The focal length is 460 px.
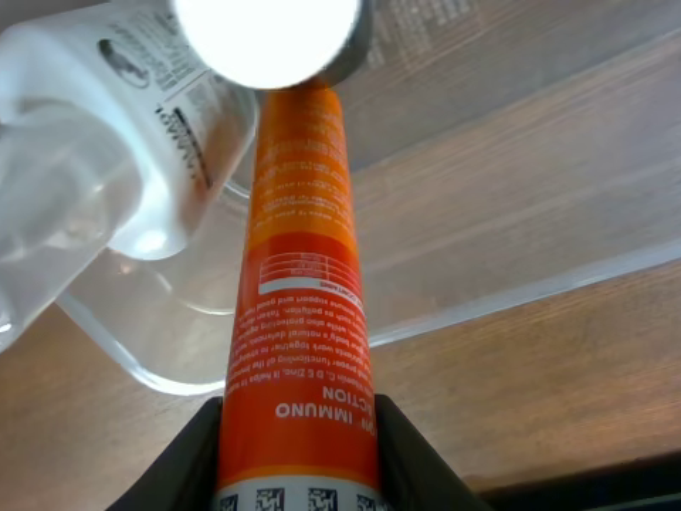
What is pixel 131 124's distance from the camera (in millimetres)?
98

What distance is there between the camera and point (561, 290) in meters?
0.238

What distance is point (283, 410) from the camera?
72mm

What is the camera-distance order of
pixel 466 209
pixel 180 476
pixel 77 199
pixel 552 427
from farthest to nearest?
pixel 552 427 → pixel 466 209 → pixel 77 199 → pixel 180 476

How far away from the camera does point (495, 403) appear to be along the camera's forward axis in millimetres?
287

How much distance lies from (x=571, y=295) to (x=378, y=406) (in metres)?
0.190

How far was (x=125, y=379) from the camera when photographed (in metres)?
0.293

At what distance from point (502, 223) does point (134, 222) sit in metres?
0.168

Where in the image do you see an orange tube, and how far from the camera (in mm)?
(295,270), 91 mm

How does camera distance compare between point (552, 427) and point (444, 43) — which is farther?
point (552, 427)

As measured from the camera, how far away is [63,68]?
0.092 metres

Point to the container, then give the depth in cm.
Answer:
(529,185), 20.9 cm

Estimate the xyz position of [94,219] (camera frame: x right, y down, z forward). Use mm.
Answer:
(-50, -7, 89)

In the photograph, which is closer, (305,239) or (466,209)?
(305,239)

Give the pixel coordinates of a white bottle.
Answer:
[125,135]

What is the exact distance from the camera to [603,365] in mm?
266

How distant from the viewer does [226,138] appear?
143 mm

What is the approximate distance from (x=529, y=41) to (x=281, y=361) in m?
0.161

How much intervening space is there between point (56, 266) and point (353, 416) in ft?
0.196

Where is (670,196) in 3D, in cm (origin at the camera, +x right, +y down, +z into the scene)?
(14.2, -2.6, 21.0)
